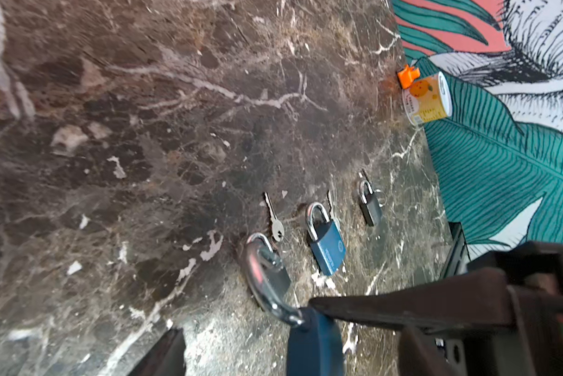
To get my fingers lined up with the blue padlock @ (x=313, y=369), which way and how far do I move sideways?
Something like 1.0 centimetres to the right.
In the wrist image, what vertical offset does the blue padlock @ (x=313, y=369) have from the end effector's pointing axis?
Estimate: 3.2 centimetres down.
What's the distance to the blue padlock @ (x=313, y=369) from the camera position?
About 12.0 centimetres.
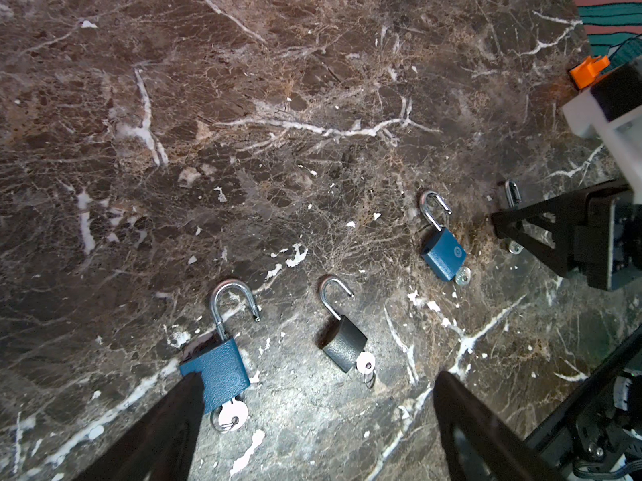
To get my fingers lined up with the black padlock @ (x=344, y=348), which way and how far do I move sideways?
Something like 2.5 centimetres to the right.
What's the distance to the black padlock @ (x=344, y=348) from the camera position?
About 21.3 centimetres.
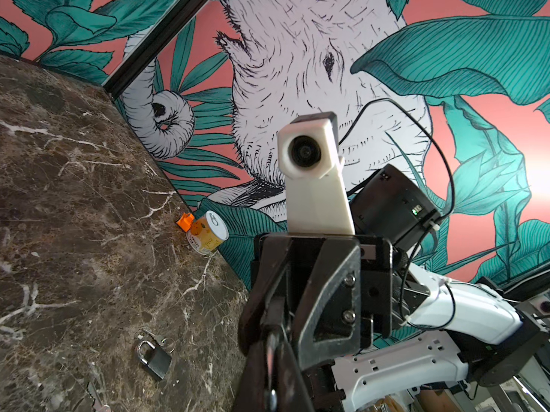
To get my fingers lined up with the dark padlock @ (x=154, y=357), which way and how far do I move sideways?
Something like 15.0 centimetres to the left.
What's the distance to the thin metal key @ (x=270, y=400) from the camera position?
About 6.7 centimetres.
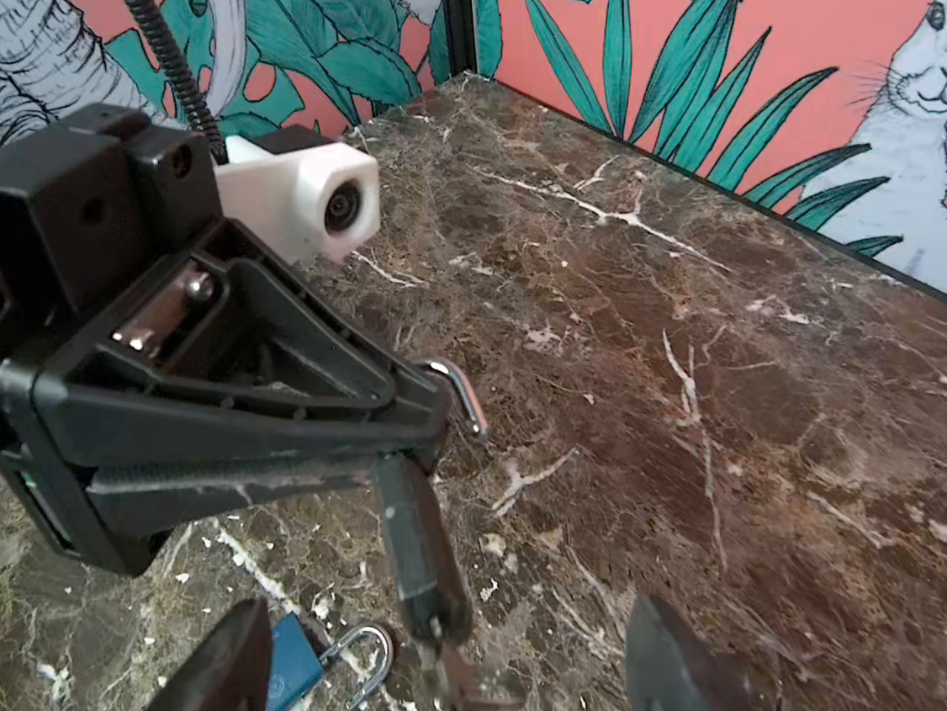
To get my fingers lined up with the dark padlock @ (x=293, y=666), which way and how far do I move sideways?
Something like 7.9 centimetres to the left.
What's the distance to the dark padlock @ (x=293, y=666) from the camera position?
About 30.9 centimetres.
